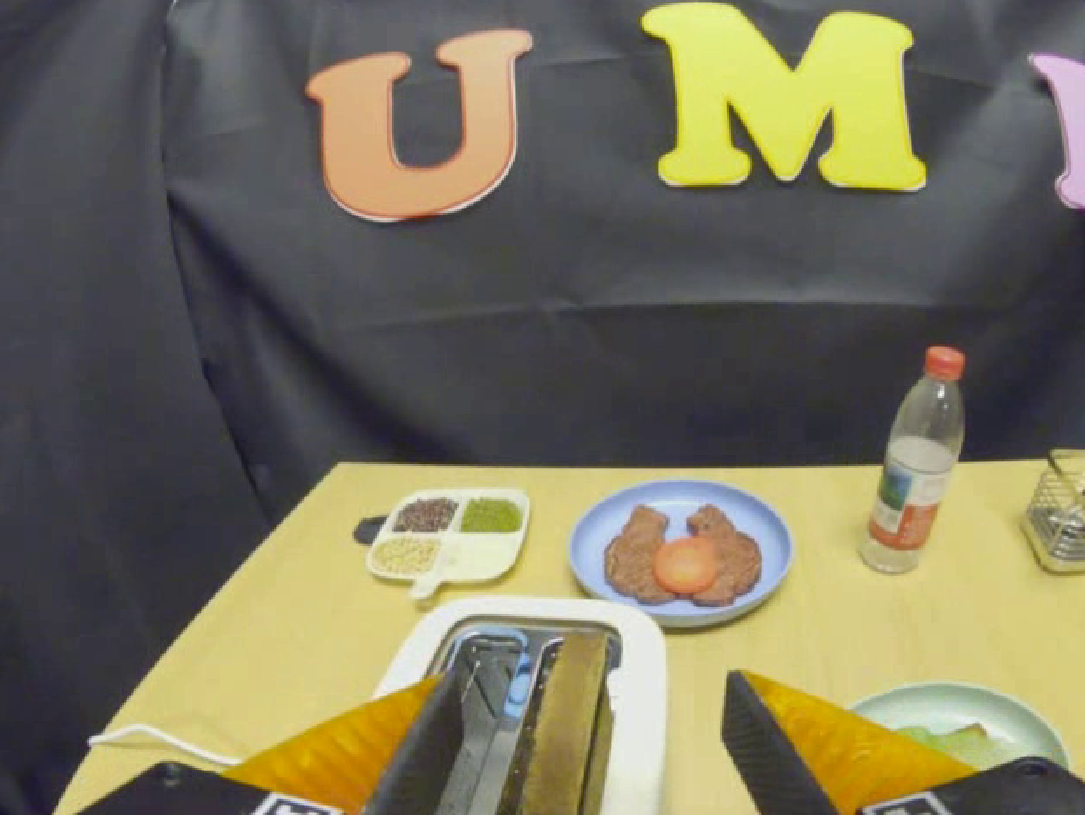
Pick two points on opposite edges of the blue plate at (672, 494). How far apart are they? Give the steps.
Real size ≈ 21.0 cm
Edge pixels: (571, 553), (792, 553)
Apparent size = 792 - 571 = 221 px
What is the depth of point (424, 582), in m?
0.493
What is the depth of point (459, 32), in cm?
55.5
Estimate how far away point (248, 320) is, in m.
0.739
